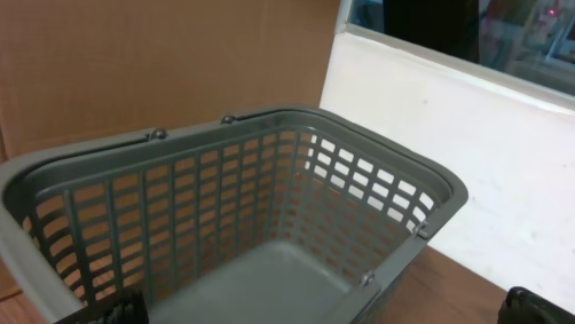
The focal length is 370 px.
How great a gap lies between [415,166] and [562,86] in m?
0.341

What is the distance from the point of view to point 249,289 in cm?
57.1

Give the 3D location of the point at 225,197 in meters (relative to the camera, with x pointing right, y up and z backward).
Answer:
(-0.087, -0.051, -0.535)

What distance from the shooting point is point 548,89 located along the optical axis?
0.594m

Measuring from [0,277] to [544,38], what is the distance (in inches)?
34.91

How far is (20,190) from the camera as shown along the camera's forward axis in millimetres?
318

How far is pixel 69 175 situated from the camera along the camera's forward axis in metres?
0.353

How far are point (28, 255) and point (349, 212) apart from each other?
0.414m

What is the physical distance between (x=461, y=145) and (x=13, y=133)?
68.4 cm

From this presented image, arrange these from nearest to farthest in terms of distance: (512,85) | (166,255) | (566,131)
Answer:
1. (166,255)
2. (566,131)
3. (512,85)

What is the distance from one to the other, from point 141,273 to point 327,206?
0.283m

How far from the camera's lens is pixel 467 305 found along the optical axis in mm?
640

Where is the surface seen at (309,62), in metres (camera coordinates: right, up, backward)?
(0.048, 0.205, -0.774)

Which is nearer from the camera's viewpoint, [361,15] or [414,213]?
[414,213]

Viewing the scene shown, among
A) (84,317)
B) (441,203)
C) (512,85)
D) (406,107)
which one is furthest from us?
(406,107)

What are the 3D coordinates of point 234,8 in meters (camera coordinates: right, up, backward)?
(-0.079, 0.233, -0.583)

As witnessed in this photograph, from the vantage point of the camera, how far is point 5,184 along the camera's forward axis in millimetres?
301

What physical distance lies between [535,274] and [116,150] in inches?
28.50

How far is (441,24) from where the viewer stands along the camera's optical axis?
0.692 meters

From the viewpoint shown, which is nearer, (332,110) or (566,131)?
(566,131)

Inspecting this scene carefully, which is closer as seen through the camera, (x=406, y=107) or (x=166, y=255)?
(x=166, y=255)

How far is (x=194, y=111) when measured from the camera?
613 mm

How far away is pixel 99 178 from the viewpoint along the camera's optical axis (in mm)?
374
